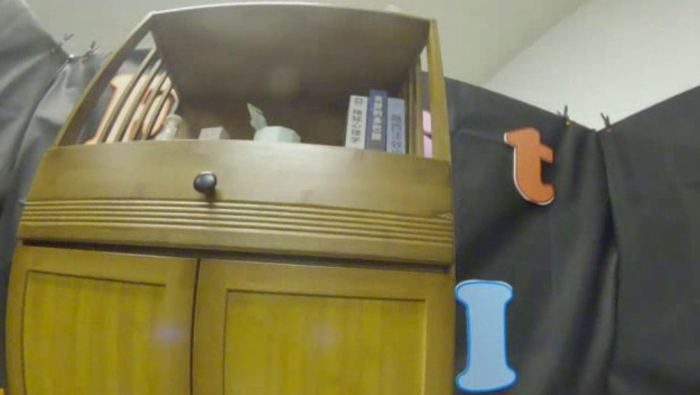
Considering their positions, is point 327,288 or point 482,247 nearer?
point 327,288

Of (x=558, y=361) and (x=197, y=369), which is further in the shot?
(x=558, y=361)

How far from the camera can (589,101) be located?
1.206 m

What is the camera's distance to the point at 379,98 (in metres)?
0.761

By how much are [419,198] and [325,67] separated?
60.9cm

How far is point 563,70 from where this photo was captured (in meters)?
1.445

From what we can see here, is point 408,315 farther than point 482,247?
No

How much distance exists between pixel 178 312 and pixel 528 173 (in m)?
1.063

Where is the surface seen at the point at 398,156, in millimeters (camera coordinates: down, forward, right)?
(-59, 443, 58)

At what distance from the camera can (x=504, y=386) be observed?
29.82 inches

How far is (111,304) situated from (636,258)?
3.669 feet

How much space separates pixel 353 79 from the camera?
0.902 m

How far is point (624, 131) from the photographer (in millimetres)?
953

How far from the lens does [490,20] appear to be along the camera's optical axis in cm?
194.1

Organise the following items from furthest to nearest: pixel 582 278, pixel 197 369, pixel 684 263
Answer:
pixel 582 278 → pixel 684 263 → pixel 197 369

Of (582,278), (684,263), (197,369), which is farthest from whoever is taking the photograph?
(582,278)

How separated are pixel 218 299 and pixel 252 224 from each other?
0.095 meters

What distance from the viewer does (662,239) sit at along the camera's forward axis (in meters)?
0.674

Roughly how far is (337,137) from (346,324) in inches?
25.28

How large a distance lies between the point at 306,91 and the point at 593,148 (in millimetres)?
966

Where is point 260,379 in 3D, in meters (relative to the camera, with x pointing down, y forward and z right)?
(0.200, 0.308, -0.096)

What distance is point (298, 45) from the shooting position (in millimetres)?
799

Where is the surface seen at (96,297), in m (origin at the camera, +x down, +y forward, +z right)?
(0.105, 0.323, -0.295)
